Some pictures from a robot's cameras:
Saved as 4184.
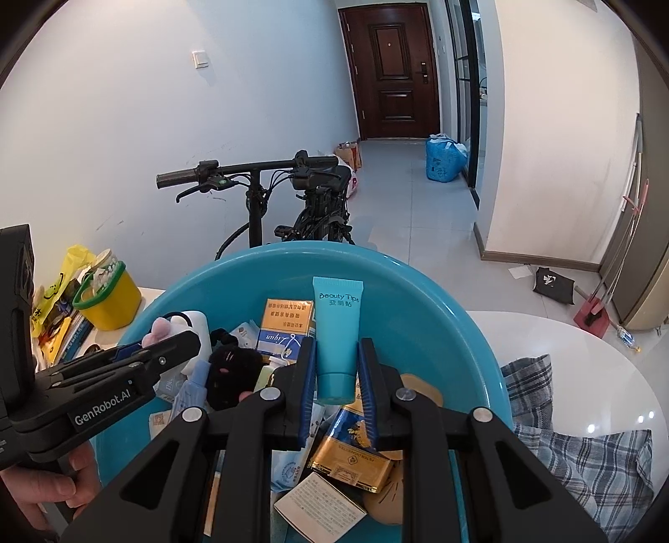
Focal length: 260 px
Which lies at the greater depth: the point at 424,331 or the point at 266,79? point at 266,79
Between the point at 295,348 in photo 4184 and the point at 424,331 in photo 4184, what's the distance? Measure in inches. 4.4
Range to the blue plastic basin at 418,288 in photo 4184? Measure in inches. 7.7
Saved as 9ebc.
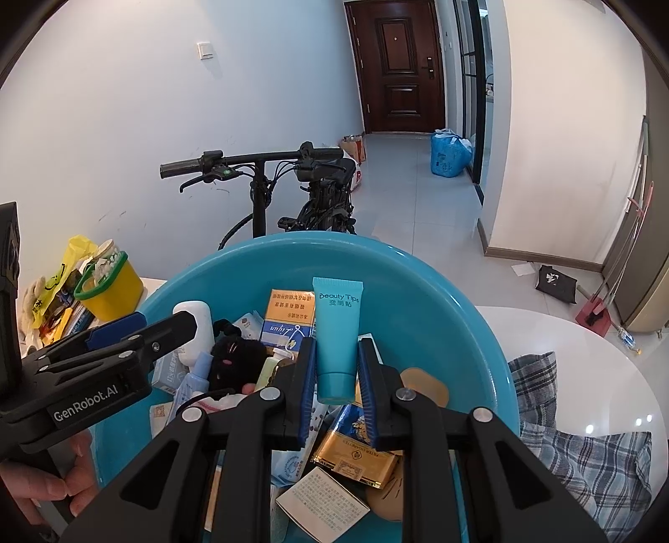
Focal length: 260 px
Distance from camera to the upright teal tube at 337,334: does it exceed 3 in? yes
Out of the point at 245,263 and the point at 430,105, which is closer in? point at 245,263
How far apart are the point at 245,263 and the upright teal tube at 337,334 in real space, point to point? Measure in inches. 6.9
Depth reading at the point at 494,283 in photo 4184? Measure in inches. 47.4
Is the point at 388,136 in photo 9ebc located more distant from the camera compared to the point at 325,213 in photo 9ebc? yes
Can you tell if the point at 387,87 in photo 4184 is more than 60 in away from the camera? yes
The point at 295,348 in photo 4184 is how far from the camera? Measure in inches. 8.8
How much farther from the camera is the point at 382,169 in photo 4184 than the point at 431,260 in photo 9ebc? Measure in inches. 43.5
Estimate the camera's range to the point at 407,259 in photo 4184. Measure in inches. 57.3
